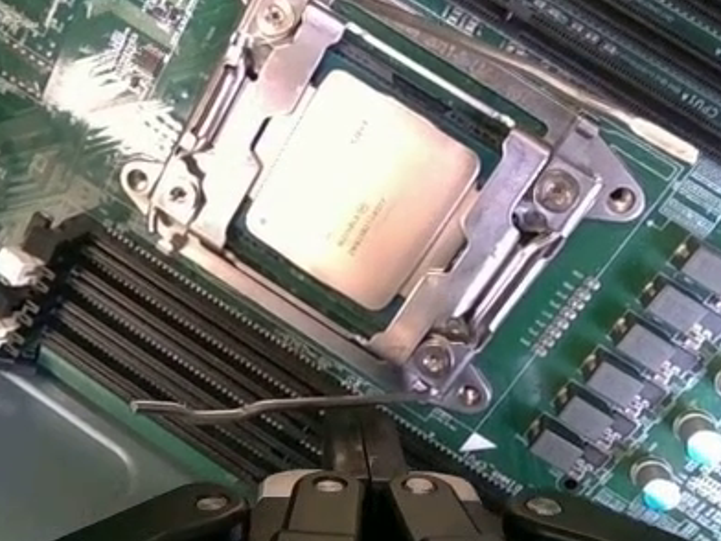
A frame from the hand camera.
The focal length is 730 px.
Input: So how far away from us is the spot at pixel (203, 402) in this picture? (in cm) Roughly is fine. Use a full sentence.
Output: The spot at pixel (203, 402) is at a depth of 19cm.
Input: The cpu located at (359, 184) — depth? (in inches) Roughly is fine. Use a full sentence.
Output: The cpu located at (359, 184) is at a depth of 6in.
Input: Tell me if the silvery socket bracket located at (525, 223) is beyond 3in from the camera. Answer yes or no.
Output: yes
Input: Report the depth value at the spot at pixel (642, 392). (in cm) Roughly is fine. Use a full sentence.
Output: In this image, the depth of the spot at pixel (642, 392) is roughly 17cm.
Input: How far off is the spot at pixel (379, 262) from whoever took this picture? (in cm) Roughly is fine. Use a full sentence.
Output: Relative to the camera, the spot at pixel (379, 262) sits at a depth of 16cm.
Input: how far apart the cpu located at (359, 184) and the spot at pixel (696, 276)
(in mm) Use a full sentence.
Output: The distance from the cpu located at (359, 184) to the spot at pixel (696, 276) is 71mm.
